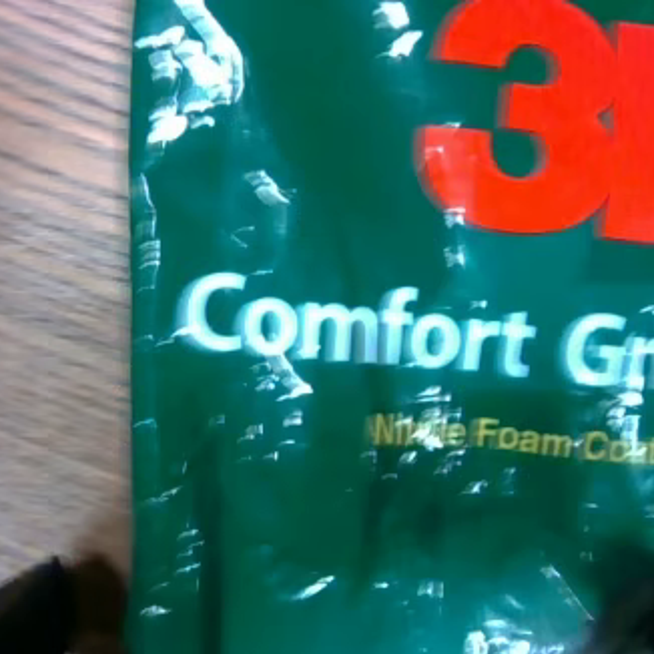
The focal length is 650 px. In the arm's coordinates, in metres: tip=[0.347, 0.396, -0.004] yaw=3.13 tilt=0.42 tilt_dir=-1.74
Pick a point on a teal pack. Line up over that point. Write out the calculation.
Teal pack: pixel (572, 251)
Going straight down, the gripper lands at: (361, 597)
Offset right in the picture ≈ 0.028 m
Offset up in the picture ≈ 0.050 m
Picture right, in the arm's axes = (cos(yaw), sin(yaw)) = (cos(3.13), sin(3.13)) = (-1.000, 0.012)
Picture up, in the arm's axes = (-sin(yaw), cos(yaw)) = (-0.012, -1.000)
Move = offset right × picture right + offset up × picture up = 0.028 × (-1.000, 0.012) + 0.050 × (-0.012, -1.000) = (-0.029, -0.050) m
Goal = tip + move = (0.347, 0.396) + (-0.029, -0.050) = (0.318, 0.346) m
Length of the move = √((-0.029)² + (-0.050)²) = 0.058 m
Already lined up (within 0.02 m)? 0.058 ≥ 0.02, so no
